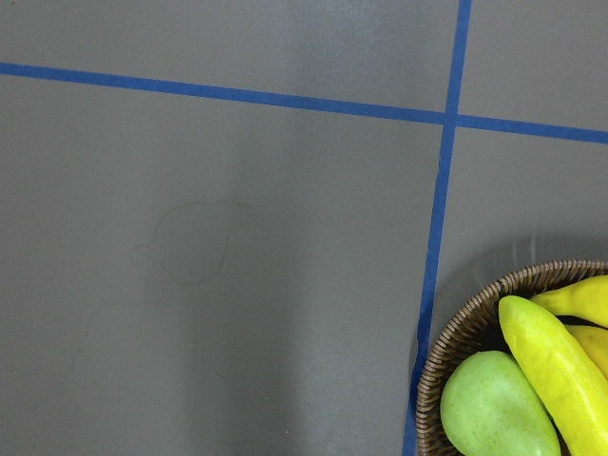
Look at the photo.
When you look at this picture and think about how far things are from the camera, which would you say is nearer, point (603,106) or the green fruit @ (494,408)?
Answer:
The green fruit @ (494,408).
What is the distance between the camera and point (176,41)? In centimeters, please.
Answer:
~36.9 cm.
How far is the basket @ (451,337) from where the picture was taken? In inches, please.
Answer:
~12.7 in.
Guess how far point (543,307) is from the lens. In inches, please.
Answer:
~12.6 in.
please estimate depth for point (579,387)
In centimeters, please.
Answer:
~26.3 cm.
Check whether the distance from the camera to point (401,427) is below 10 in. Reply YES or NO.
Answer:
NO.
